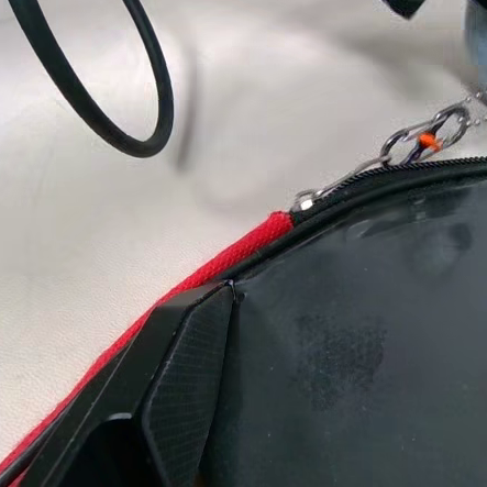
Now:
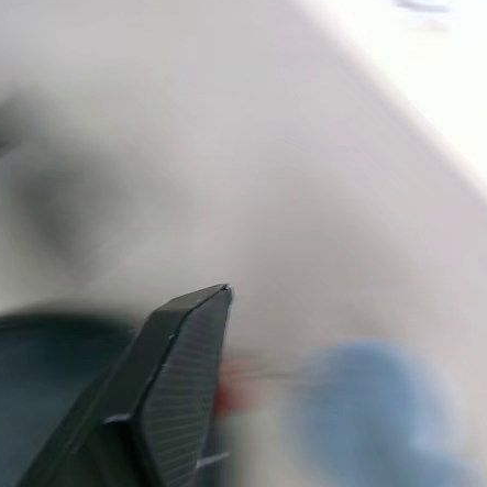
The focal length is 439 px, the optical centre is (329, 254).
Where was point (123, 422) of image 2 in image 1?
on the gripper
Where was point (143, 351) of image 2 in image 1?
on the gripper
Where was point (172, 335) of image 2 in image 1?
on the gripper
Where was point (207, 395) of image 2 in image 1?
on the gripper
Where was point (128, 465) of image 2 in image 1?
on the gripper
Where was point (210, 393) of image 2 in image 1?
on the gripper
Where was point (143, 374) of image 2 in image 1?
on the gripper
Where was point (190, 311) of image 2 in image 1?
on the gripper
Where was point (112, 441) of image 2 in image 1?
on the gripper
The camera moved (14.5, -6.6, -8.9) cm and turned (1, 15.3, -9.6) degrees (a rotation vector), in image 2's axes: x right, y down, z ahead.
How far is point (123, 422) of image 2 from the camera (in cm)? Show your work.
In image 1: it moves with the camera, so can't triangulate
Depth ≈ 5.8 cm
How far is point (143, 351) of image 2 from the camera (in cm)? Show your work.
In image 1: it moves with the camera, so can't triangulate
Depth ≈ 6.9 cm
